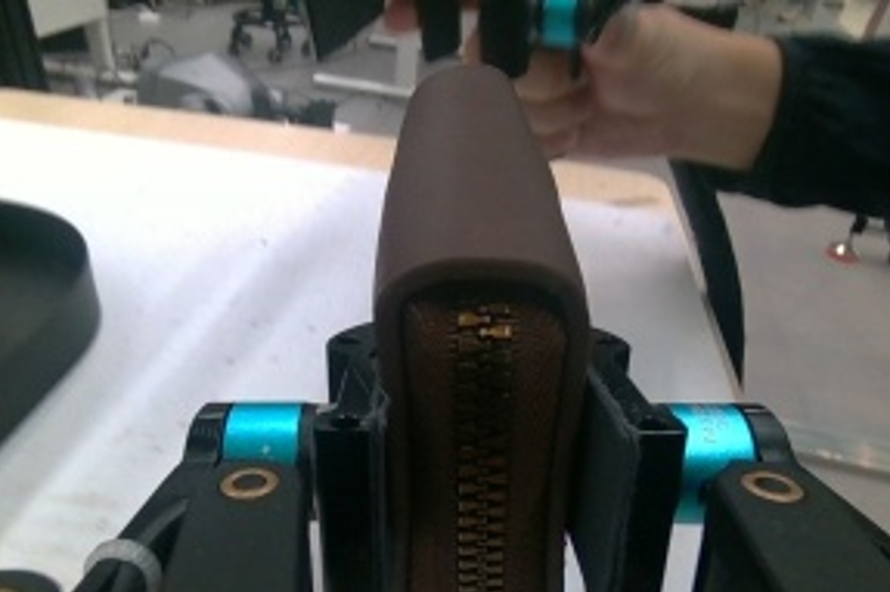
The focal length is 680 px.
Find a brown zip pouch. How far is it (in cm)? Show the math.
Pixel: (482, 320)
Endpoints: (379, 365), (584, 365)
Apparent span = 584 - 379 = 205 px
True span ~ 2.6 cm
Depth = focal length * true span / apparent span = 680 * 2.6 / 205 = 8.6 cm
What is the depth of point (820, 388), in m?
1.46
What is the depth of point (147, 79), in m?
1.88
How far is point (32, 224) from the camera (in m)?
0.32
